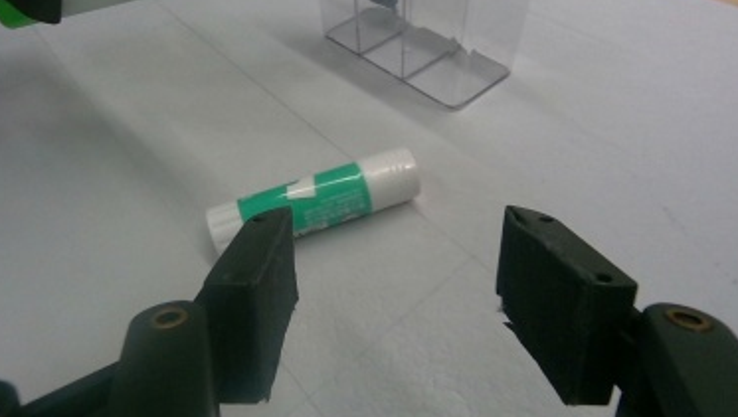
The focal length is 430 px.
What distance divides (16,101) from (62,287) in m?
0.169

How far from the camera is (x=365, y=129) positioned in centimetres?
24.9

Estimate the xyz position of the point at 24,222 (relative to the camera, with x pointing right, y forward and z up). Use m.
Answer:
(-0.177, 0.216, -0.007)

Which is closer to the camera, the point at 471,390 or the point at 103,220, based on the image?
the point at 471,390

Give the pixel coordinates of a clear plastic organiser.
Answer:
(426, 38)

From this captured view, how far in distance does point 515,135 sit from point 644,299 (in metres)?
0.105

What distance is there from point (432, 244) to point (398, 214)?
0.075 feet

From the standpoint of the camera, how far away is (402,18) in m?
0.240

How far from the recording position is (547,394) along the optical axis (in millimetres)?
156

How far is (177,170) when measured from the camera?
23.4 cm

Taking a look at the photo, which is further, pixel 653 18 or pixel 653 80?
pixel 653 18

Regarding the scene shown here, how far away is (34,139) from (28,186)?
42 mm

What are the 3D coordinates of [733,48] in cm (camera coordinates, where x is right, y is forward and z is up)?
(23.5, 28.3, 10.3)

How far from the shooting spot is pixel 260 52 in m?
0.305

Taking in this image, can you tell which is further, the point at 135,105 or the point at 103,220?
the point at 135,105

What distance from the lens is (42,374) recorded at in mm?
167

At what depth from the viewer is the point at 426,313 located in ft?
0.582

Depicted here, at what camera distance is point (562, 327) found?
0.077 metres
